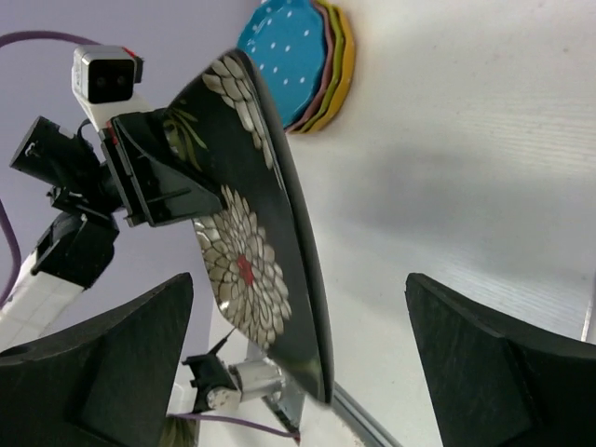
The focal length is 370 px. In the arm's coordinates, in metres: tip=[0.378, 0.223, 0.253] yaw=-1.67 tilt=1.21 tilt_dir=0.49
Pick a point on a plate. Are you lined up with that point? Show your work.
Plate: pixel (244, 270)
Going straight down, the gripper lands at: (564, 262)
Offset right in the image ≈ -0.133 m
Offset up in the image ≈ -0.003 m
Image right, in the arm's axes = (cos(yaw), sin(yaw)) = (cos(-1.67), sin(-1.67)) = (-0.099, -0.995)
Image up, in the arm's axes = (-sin(yaw), cos(yaw)) = (0.995, -0.099)
Move = offset right × image right + offset up × image up = -0.133 × (-0.099, -0.995) + (-0.003) × (0.995, -0.099) = (0.010, 0.133) m
New position = tip + move = (0.378, 0.223) + (0.010, 0.133) = (0.388, 0.356) m
Distance to move = √(0.010² + 0.133²) = 0.133 m
Lined up (within 0.02 m)? 0.133 ≥ 0.02, so no
